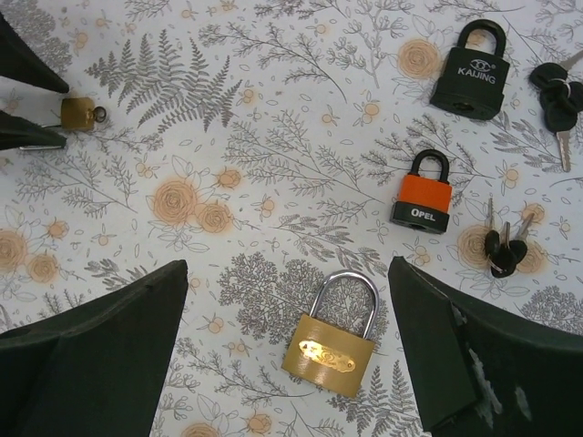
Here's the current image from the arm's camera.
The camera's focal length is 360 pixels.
Looking at this photo, what's the depth of the spot at pixel [189, 376], in inches? Answer in a sentence.
Answer:
The camera is 12.6 in from the spot at pixel [189, 376].
What distance is the black padlock at [470, 68] from the camera at, in inches? Answer in a sentence.
Answer:
Its depth is about 11.9 in.
Tell me how far into the scene the orange padlock at [423, 194] sits, measured from the camera. Answer in inches. Answer in a sentence.
Answer:
The orange padlock at [423, 194] sits about 11.8 in away.
Tell me which of the spot at pixel [533, 392] and the spot at pixel [439, 83] is more distant from the lens. Answer in a sentence.
Answer:
It would be the spot at pixel [439, 83].
What's the depth of the larger brass padlock at [330, 350] in this frame, in inches? Tell me briefly.
Answer:
11.7 in or so.
Give the depth of the spot at pixel [158, 198] relative to the camera. Answer in inches. Answer in a sentence.
Answer:
It's roughly 13.2 in from the lens.
